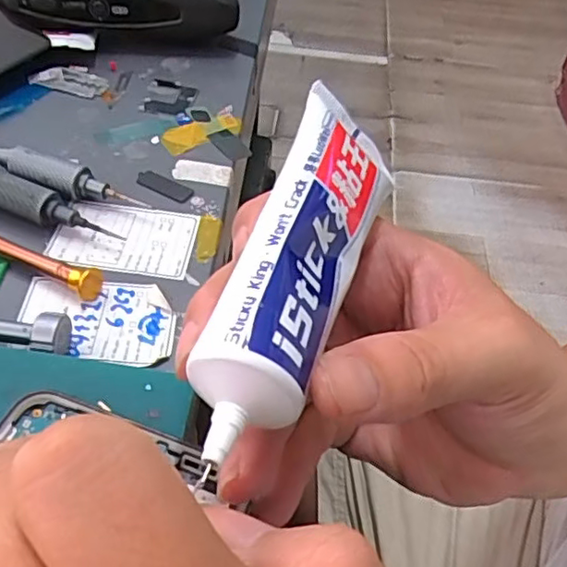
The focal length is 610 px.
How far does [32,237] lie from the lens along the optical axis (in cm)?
26.2

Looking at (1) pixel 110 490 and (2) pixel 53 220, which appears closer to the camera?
(1) pixel 110 490

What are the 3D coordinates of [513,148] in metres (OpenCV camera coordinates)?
(0.601, -0.353, 1.631)

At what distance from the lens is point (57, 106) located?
0.328 m

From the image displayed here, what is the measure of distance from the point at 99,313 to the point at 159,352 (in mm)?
30

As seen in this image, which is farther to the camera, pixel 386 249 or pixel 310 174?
pixel 386 249

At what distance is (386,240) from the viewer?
21.1 cm

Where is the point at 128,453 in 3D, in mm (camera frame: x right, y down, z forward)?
(-26, 28, 101)

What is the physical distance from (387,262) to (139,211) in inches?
4.80

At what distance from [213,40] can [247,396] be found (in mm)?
292

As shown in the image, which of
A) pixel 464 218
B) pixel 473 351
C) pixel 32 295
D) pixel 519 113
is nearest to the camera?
pixel 473 351

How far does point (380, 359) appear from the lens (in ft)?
0.522

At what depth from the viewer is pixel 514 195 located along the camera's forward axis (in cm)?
148.2

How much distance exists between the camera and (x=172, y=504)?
98 mm

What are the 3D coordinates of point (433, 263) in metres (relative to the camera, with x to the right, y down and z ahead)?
(0.051, -0.007, 0.210)

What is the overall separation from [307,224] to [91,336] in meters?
0.107

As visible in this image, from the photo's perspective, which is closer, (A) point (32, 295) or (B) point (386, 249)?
(B) point (386, 249)

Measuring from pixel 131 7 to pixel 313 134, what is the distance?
0.218 m

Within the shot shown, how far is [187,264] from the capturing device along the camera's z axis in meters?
0.258

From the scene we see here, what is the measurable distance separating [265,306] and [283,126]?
1.512 m

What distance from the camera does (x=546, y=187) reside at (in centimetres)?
151.2

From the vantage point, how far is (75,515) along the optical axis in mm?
93

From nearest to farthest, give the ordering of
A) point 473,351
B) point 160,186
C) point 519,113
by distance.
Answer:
point 473,351
point 160,186
point 519,113
